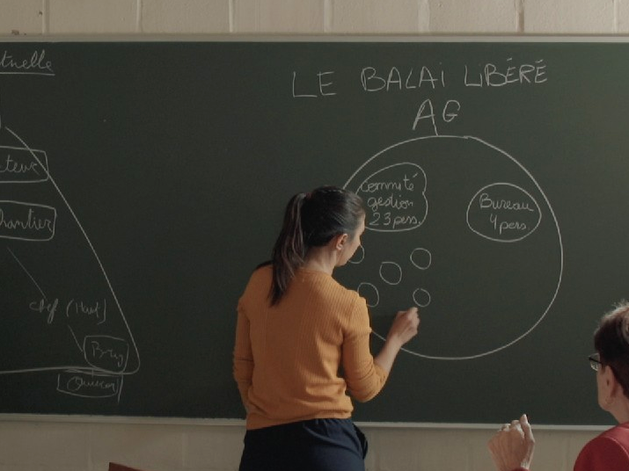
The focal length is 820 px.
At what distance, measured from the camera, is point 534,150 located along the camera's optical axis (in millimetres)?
3007

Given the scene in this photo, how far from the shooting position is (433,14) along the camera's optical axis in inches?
120

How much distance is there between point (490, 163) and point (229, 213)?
3.12ft

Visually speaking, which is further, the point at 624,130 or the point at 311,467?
the point at 624,130

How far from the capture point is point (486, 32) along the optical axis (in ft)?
10.00

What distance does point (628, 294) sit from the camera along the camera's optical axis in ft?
9.88

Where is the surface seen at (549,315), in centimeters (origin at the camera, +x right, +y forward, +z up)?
(83, 300, -28)

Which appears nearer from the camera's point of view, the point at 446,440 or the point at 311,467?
the point at 311,467

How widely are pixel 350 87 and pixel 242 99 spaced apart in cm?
39

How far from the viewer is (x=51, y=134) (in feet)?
9.60

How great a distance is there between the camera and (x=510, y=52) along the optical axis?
9.91 feet

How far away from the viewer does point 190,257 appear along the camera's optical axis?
294 centimetres

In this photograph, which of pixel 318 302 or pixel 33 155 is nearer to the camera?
pixel 318 302

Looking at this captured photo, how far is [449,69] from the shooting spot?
9.87 feet

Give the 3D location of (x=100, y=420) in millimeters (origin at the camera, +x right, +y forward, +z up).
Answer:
(-778, 2925, -676)

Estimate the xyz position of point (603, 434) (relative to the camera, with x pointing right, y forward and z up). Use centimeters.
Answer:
(64, 188, -44)

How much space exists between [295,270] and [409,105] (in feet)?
3.14

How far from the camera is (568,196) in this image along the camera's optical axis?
301 centimetres

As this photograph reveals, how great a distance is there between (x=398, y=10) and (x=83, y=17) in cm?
117

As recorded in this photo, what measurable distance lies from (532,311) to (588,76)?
2.84 ft

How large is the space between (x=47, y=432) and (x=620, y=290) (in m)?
2.13
